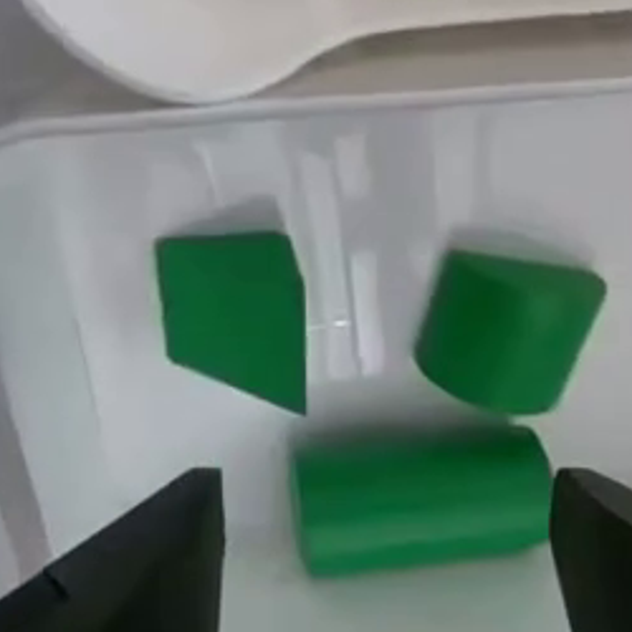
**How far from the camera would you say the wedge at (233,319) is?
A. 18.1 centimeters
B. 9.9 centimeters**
A

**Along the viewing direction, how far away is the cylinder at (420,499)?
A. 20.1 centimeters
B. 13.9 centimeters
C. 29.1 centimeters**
A

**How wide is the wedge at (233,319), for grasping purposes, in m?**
0.032 meters.

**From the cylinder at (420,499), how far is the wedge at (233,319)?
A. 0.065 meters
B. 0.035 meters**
A

